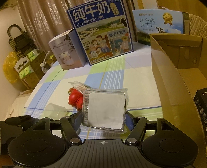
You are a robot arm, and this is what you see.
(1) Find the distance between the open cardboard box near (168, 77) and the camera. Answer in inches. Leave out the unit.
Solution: 5.2
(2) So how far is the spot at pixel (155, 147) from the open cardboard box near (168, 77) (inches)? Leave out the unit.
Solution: 4.9
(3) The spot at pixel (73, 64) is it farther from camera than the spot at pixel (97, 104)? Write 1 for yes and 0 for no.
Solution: 1
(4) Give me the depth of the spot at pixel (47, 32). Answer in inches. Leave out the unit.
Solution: 48.5
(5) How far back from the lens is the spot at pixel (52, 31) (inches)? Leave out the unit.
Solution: 48.4
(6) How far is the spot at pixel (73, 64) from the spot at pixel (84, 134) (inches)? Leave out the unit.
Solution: 13.8
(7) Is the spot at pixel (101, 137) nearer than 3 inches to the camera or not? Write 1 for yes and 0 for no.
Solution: 0
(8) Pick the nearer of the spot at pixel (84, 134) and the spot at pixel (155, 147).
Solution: spot at pixel (155, 147)
